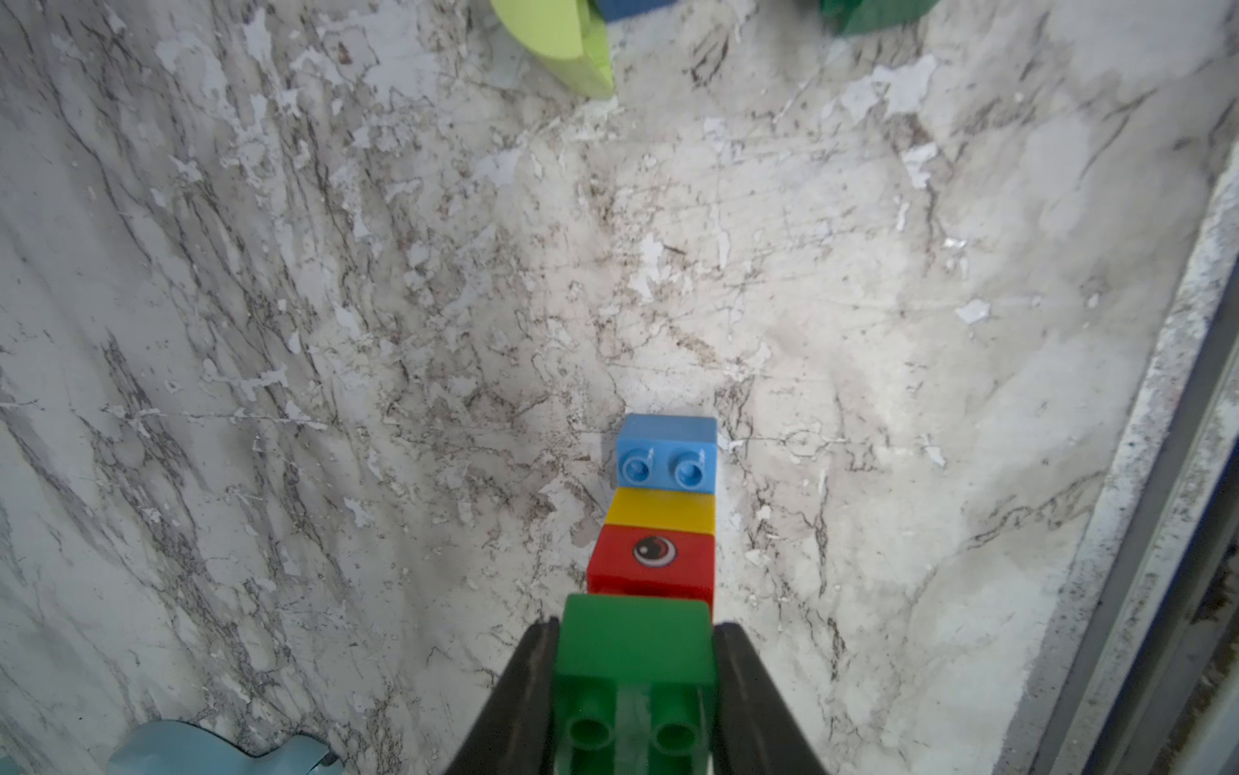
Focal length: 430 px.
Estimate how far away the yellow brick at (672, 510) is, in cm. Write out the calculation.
Physical span ≈ 2.9 cm
Edge pixels: (611, 504), (715, 515)
Span in pixels = sqrt((715 - 611)^2 + (515 - 504)^2) = 105 px
Depth = focal length * physical span / span in pixels = 430 * 2.9 / 105 = 11.9 cm
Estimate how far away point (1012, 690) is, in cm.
16.5
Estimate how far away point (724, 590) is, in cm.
17.4
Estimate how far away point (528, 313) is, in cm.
15.0
